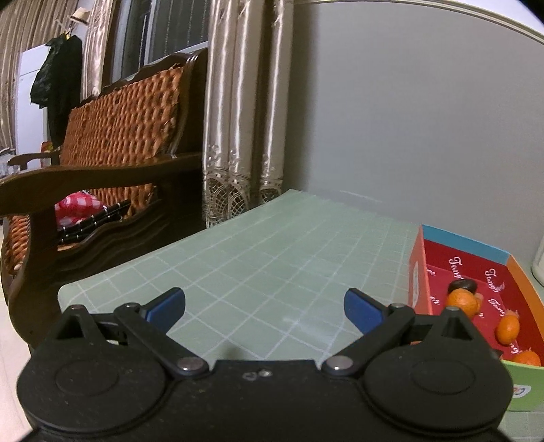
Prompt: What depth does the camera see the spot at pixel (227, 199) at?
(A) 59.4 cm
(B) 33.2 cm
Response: (A) 59.4 cm

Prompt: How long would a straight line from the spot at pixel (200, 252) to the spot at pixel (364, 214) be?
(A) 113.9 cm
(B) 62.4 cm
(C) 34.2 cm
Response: (C) 34.2 cm

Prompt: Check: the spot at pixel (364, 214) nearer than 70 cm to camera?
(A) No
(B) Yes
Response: (B) Yes

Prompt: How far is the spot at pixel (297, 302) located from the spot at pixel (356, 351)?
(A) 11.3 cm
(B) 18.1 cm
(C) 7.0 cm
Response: (B) 18.1 cm

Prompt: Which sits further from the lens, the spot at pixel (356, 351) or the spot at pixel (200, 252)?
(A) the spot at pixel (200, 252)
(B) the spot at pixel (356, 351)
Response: (A) the spot at pixel (200, 252)

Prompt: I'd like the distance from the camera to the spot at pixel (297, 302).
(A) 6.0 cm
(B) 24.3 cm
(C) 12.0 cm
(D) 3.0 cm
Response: (B) 24.3 cm

